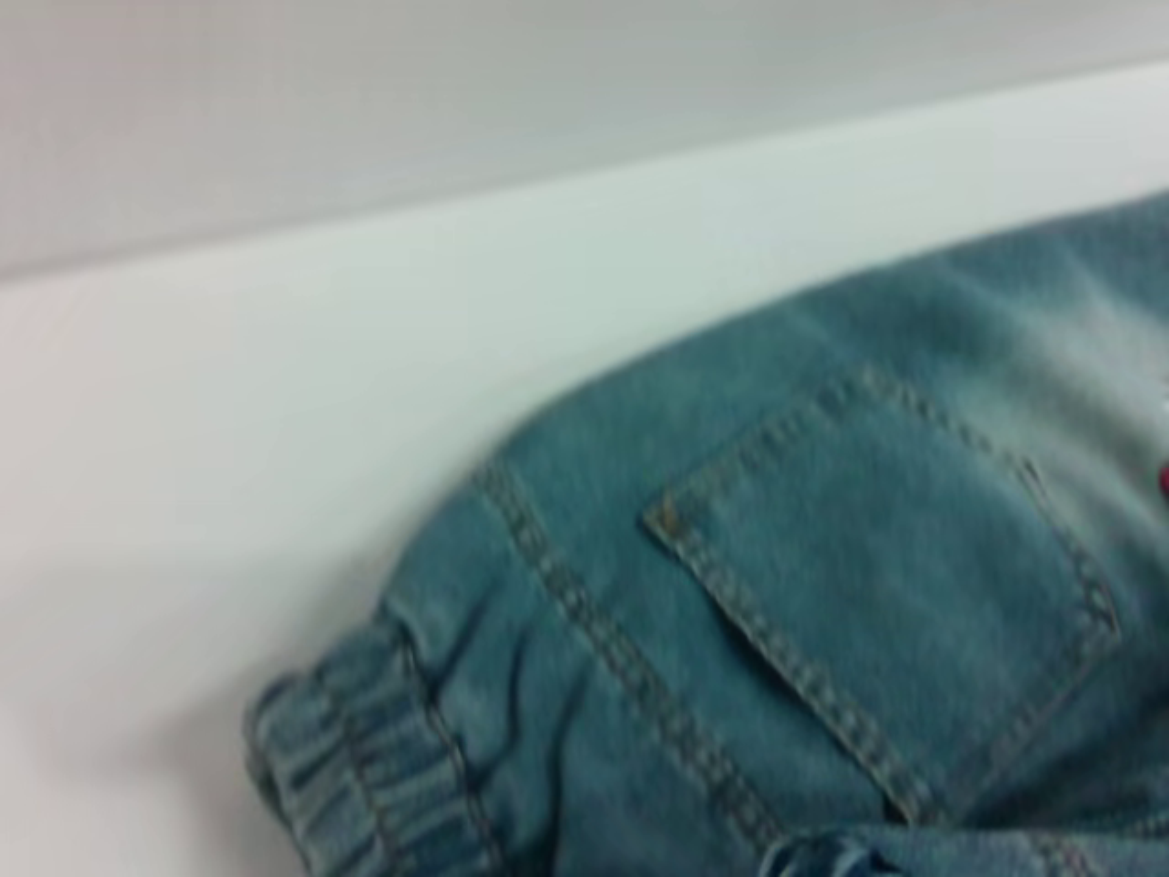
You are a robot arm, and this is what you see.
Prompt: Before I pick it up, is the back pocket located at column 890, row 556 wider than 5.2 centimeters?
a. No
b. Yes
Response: b

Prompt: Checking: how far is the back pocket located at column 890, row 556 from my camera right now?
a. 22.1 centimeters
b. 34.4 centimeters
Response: b

